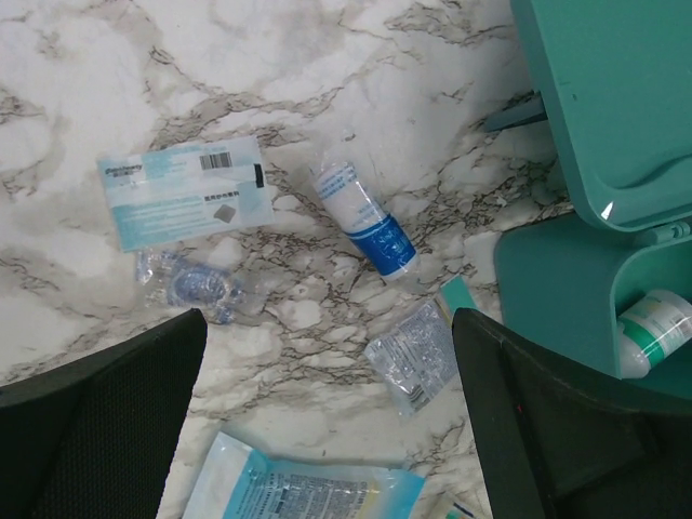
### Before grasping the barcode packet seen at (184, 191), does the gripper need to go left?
yep

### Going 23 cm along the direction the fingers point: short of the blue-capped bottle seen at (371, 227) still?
nope

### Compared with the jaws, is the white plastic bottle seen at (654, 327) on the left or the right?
right

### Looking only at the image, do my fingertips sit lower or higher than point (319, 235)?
lower

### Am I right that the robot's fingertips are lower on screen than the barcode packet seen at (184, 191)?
yep

